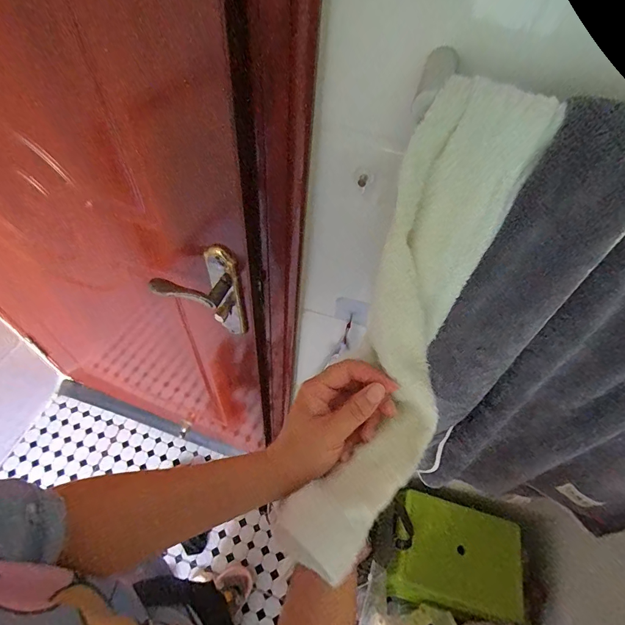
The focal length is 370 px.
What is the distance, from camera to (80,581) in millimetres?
270

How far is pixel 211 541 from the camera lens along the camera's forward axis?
538 millimetres

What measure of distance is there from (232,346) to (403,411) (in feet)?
4.198

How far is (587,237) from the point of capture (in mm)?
262

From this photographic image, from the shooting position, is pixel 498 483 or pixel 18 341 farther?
pixel 18 341

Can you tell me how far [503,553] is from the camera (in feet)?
3.154

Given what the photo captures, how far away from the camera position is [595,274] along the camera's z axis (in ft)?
0.960

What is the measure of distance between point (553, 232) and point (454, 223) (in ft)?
0.242

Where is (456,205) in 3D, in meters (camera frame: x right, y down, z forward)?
(0.103, -0.076, 0.261)

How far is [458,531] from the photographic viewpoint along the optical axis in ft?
3.317

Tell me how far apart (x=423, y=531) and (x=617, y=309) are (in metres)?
0.948

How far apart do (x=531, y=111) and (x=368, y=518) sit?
0.295m

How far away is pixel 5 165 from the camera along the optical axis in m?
0.529

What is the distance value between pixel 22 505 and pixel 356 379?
261mm

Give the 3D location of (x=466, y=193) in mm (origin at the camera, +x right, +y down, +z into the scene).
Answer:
(108, -83, 257)

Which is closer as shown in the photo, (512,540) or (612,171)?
(612,171)

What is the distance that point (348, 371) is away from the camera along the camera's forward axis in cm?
29.5

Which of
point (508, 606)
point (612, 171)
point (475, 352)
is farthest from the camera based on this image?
point (508, 606)

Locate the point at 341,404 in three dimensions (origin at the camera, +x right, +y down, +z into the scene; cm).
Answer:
(2.3, 7.3, 29.1)

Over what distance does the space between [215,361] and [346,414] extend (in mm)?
1318

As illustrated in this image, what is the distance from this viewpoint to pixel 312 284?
21.70 inches

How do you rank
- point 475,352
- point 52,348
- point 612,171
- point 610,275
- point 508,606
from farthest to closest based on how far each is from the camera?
point 52,348
point 508,606
point 475,352
point 610,275
point 612,171

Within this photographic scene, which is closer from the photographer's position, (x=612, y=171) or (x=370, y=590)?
(x=612, y=171)
